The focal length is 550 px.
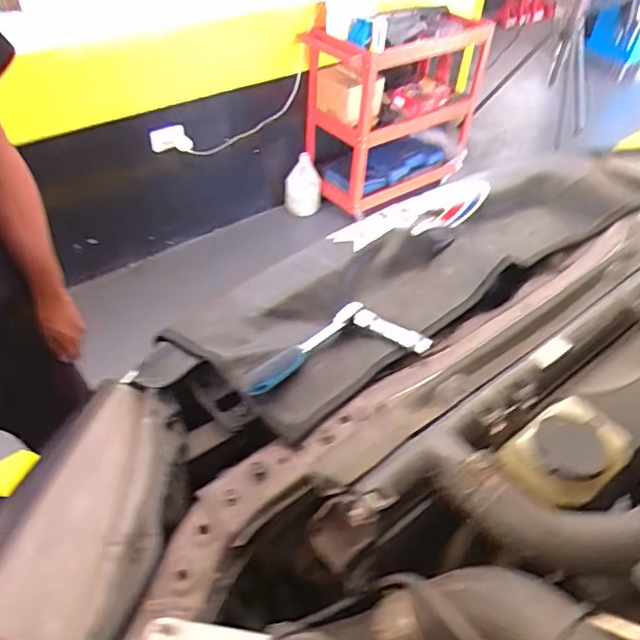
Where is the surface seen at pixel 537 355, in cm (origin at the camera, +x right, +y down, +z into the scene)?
(23.9, 3.9, 60.3)

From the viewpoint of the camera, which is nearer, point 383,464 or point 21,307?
point 383,464

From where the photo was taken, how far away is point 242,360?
1.868 ft

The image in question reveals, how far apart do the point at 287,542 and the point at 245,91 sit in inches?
76.93

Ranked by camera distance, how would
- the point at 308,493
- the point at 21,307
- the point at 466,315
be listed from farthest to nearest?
1. the point at 21,307
2. the point at 466,315
3. the point at 308,493

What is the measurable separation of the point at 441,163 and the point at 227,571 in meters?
2.518

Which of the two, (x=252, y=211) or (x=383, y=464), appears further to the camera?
(x=252, y=211)

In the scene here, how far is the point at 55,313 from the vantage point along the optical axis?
0.876 m

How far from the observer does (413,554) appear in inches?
20.49

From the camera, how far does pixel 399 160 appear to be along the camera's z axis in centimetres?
250.8

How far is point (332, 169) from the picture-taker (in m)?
2.705

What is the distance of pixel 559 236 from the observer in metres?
0.788

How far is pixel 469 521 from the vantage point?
519 mm

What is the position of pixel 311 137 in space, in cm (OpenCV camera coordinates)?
(-4.0, -85.8, 258.3)

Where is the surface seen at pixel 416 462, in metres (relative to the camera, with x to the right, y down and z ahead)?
(0.089, 0.132, 0.509)

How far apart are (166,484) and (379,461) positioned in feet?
0.644

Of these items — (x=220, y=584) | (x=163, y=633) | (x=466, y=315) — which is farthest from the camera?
(x=466, y=315)

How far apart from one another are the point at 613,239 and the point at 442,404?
0.435m

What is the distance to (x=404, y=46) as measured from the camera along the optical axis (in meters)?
2.133

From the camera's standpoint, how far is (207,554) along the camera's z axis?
1.473 feet

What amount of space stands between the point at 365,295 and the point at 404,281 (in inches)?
2.60

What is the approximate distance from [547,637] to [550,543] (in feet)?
0.293

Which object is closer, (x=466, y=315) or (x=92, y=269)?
(x=466, y=315)
